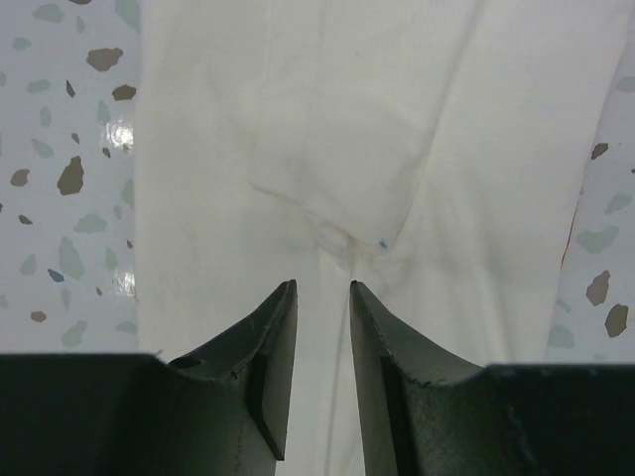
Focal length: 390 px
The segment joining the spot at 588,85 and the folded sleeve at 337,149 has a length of 13 cm.
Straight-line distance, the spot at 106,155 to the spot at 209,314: 11 cm.
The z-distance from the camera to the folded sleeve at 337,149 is 22 cm.
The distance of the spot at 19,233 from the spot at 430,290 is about 25 cm.
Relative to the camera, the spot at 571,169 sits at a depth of 21 cm.
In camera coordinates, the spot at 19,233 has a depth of 24 cm.
